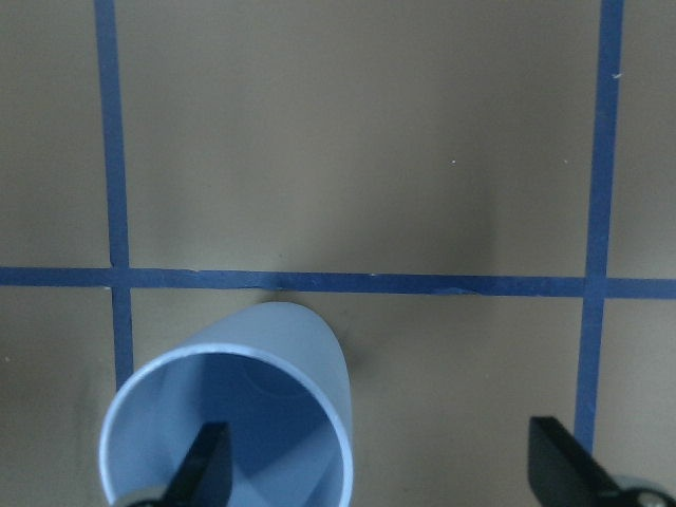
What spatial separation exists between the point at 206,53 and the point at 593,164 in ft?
0.620

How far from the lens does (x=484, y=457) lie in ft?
0.820

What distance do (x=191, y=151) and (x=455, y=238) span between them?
0.135 meters

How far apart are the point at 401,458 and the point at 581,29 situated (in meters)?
0.224

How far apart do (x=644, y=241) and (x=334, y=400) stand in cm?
17.5

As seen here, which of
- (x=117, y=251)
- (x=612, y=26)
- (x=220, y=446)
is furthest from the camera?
(x=117, y=251)

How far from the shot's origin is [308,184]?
238mm

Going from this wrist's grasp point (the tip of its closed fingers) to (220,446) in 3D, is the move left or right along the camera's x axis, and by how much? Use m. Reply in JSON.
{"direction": "left", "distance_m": 0.045}

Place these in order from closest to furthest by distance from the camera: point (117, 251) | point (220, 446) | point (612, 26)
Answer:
point (220, 446) → point (612, 26) → point (117, 251)

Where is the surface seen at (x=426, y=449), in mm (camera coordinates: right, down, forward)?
(45, 100, 252)

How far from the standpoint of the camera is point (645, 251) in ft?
0.761

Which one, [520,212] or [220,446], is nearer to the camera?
[220,446]

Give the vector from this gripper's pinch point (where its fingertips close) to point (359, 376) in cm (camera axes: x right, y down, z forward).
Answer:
(-0.2, 0.4, 8.8)

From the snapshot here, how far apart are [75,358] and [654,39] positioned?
321 mm

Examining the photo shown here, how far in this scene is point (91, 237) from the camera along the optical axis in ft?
0.816

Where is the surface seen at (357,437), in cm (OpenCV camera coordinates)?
(0.9, 9.4, 25.3)

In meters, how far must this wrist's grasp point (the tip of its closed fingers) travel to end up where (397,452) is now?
0.104

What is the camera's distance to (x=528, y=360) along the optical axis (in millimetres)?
243

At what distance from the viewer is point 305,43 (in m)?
0.229

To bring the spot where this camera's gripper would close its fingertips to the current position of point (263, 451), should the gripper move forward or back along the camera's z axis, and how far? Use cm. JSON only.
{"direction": "forward", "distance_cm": 5.4}

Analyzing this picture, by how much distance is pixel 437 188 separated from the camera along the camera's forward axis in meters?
0.234

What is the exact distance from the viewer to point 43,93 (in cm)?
24.0

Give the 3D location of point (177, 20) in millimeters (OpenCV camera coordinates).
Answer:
(-76, -111, 231)

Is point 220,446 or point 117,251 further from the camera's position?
point 117,251

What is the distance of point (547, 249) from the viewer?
0.235 m

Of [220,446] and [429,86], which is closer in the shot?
[220,446]

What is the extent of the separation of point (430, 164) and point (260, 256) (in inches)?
3.71
